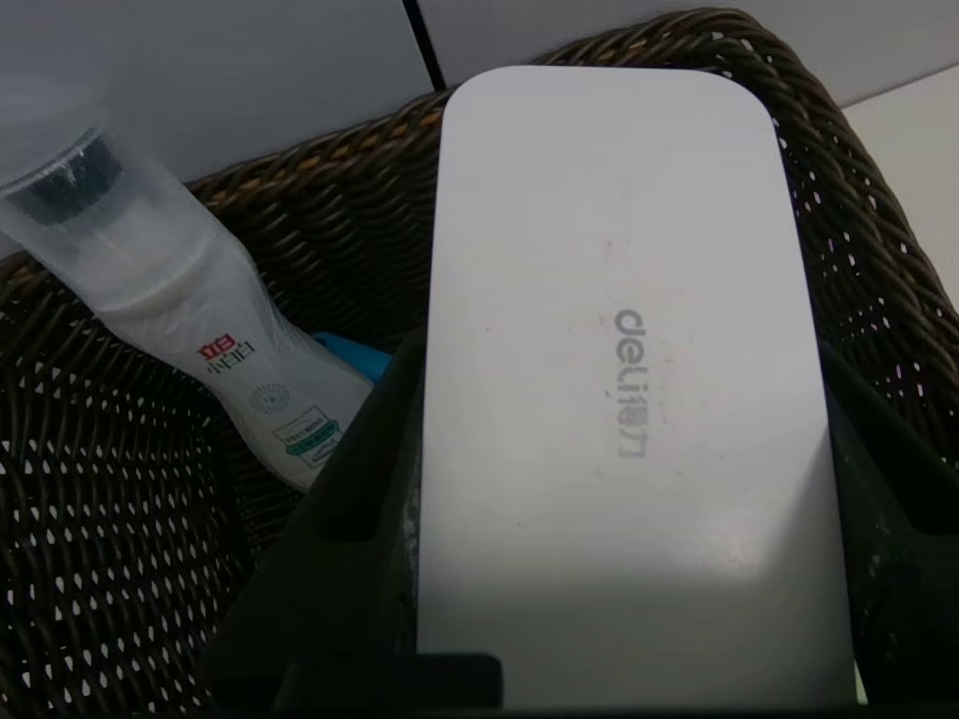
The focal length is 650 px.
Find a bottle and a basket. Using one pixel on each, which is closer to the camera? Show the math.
Bottle: pixel (74, 193), depth ≈ 15.5 cm
Basket: pixel (110, 507), depth ≈ 22.7 cm
Compare the depths: 15.5 < 22.7
Closer: bottle
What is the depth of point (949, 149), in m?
0.32
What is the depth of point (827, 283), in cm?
22.3
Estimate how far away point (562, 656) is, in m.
0.09
